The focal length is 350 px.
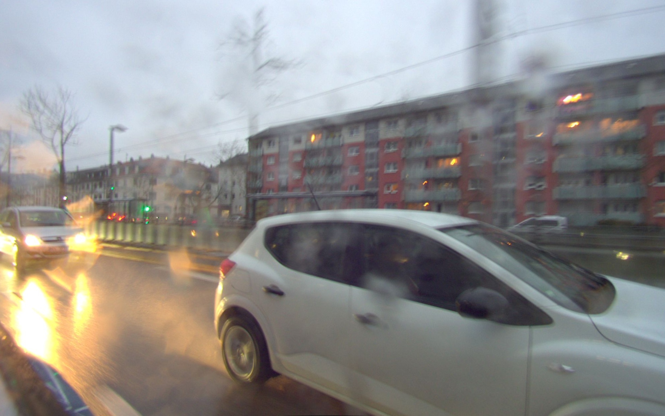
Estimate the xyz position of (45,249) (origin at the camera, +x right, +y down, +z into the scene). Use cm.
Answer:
(-828, 123, 1016)

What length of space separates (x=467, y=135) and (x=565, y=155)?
9677 mm

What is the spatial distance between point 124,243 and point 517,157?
121 feet

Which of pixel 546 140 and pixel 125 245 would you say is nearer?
pixel 125 245

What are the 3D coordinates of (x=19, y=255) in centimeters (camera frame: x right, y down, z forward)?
(-871, 133, 979)

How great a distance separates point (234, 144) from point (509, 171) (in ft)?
94.0

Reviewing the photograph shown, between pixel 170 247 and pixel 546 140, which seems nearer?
pixel 170 247

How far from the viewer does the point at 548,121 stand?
35.1 m

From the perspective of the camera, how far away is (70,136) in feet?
61.0

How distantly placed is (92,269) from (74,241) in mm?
3064

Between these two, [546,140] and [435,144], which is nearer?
[546,140]

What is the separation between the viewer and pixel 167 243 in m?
10.9

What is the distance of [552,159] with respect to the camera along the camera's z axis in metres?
34.7

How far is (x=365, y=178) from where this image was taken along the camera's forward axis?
47669mm

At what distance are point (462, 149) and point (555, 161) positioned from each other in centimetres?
909

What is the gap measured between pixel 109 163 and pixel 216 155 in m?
12.5

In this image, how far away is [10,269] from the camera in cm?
951

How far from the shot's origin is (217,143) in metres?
27.1

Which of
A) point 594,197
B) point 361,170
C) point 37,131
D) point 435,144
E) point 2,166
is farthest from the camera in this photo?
point 361,170

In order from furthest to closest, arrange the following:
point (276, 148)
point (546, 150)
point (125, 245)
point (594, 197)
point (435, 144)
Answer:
point (276, 148), point (435, 144), point (546, 150), point (594, 197), point (125, 245)

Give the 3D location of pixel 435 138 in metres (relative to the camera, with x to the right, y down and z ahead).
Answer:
(13.32, -8.15, 42.65)

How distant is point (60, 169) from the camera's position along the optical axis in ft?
57.3

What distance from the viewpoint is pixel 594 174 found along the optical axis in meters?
32.8
